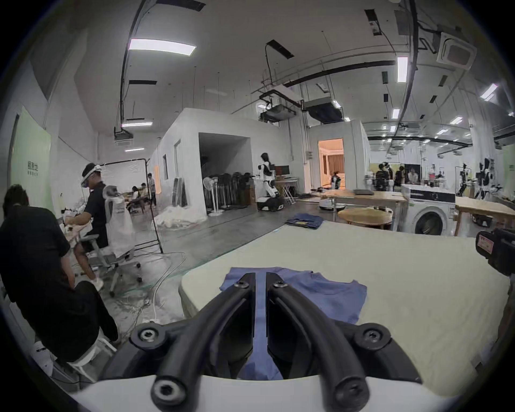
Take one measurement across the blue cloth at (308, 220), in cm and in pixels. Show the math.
True span: about 23.9 cm
Edges: (291, 218), (321, 223)
Span in the image = sqrt((321 - 291)^2 + (223 - 218)^2) = 30 px
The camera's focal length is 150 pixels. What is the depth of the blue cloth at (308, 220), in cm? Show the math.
Depth = focal length * true span / span in the image = 150 * 23.9 / 30 = 119.5 cm
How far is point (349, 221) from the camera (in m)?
1.57
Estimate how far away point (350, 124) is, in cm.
478.7
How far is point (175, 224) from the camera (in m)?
3.05
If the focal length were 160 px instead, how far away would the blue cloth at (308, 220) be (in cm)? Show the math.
Depth = focal length * true span / span in the image = 160 * 23.9 / 30 = 127.5 cm
